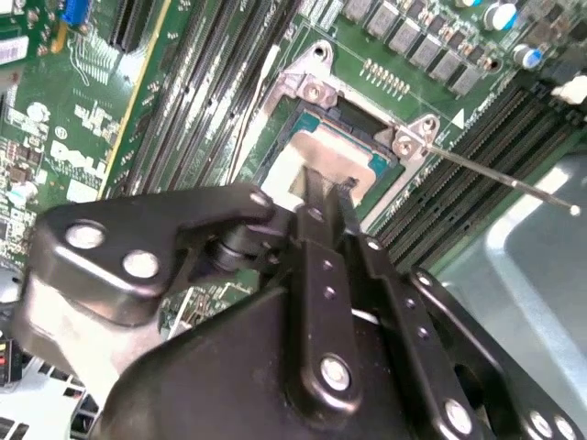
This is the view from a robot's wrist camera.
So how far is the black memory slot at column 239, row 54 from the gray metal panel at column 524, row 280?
15.5 cm
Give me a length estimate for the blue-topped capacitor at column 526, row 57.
1.1 cm
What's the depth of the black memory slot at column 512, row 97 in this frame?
14.5 cm
